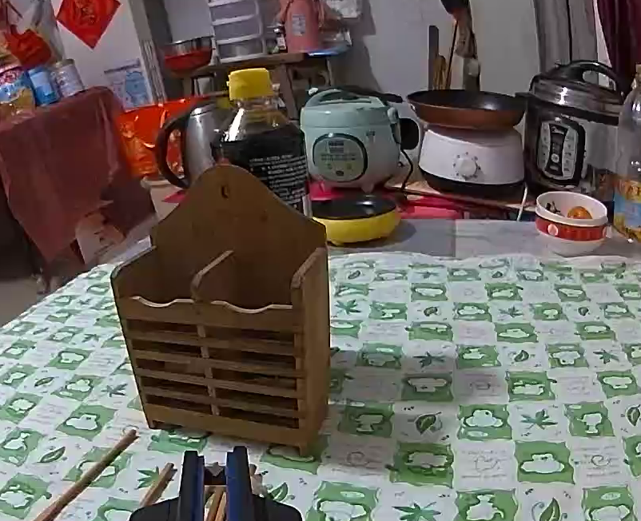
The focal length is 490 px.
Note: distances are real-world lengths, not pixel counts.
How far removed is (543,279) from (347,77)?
212.5 centimetres

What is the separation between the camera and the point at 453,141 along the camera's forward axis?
93.7 centimetres

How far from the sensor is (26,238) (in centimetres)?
180.8

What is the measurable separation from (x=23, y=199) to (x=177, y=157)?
2.320ft

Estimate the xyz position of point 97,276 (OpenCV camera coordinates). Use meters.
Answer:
(-0.363, 0.019, 0.747)

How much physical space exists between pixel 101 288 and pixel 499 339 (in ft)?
1.830

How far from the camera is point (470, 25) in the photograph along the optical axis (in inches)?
83.67

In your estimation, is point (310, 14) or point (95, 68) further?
point (95, 68)

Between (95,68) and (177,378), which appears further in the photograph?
(95,68)

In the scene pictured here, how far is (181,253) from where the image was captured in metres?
0.380

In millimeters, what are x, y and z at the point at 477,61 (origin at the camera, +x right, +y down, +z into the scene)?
(785, -966, 2160)

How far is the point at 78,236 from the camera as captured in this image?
2019 mm

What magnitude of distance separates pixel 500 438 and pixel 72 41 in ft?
9.282

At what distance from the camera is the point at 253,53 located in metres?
2.200

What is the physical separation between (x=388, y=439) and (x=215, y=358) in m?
0.144

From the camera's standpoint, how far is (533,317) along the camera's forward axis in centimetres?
51.2

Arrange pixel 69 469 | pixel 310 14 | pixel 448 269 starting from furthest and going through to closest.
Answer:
1. pixel 310 14
2. pixel 448 269
3. pixel 69 469

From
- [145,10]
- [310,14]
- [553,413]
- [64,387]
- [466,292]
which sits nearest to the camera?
[553,413]

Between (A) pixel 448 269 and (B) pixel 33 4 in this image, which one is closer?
(A) pixel 448 269

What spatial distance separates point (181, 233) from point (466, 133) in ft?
2.341

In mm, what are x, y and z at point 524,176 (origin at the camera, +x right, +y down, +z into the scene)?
(433, -186, 965)

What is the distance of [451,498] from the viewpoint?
29.1 cm

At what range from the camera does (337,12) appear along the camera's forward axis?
7.281 feet
